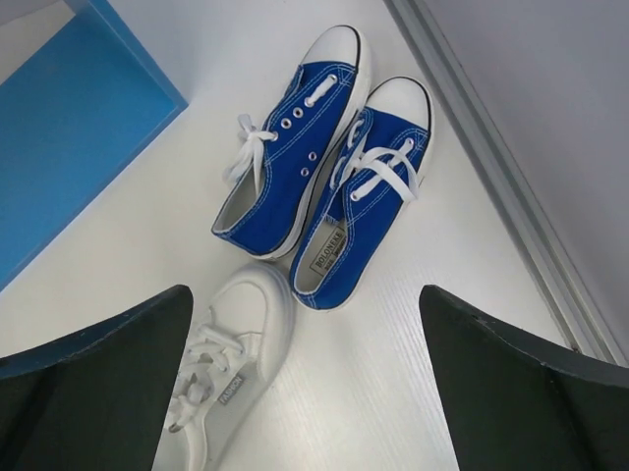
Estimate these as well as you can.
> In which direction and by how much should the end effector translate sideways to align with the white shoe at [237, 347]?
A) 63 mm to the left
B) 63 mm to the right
A
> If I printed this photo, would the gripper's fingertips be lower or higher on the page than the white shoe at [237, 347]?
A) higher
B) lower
A
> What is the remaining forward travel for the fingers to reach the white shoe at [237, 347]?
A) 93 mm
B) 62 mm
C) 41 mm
B
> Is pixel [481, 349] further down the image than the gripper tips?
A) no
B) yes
B
